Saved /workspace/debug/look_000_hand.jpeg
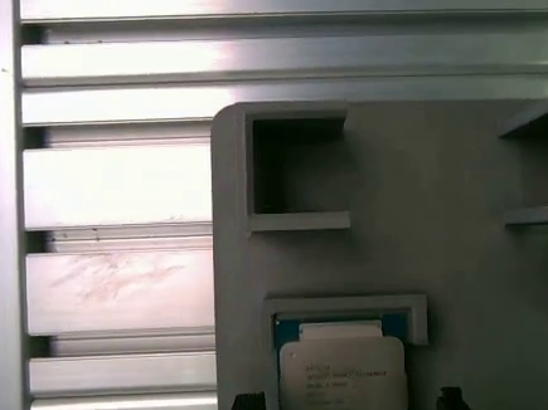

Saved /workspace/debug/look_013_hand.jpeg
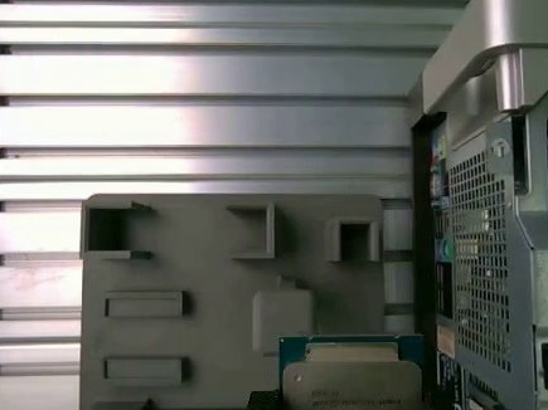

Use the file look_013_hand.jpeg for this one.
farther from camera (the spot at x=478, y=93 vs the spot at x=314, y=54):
The spot at x=314, y=54
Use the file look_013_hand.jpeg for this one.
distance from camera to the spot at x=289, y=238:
369mm
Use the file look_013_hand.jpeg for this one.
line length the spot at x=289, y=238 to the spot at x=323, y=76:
128mm
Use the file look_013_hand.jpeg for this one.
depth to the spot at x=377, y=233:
328mm
